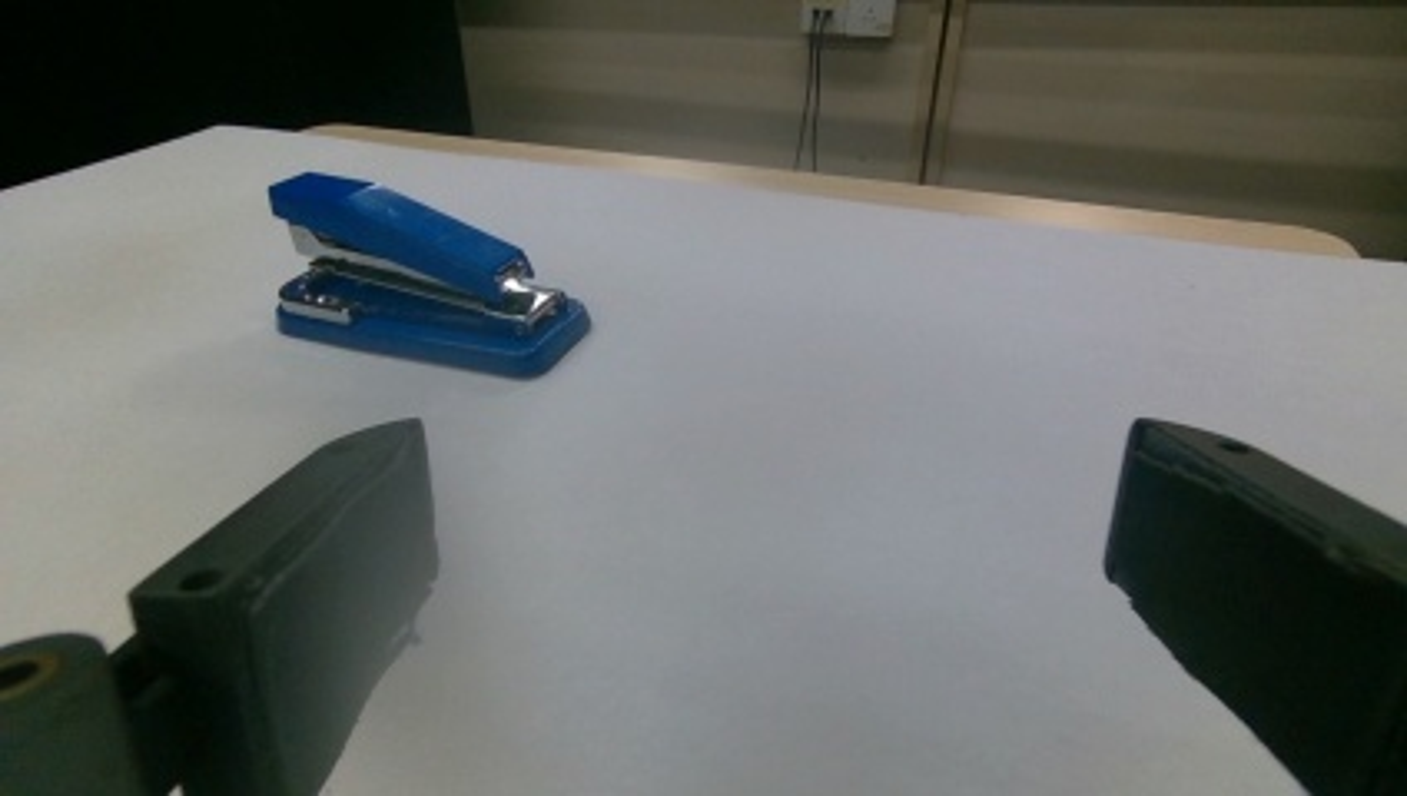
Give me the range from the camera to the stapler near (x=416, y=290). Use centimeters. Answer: Approximately 28.5cm.
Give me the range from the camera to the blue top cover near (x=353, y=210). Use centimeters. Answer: Approximately 27.7cm.
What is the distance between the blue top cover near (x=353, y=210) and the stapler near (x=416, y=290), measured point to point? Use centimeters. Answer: About 3.8cm apart.
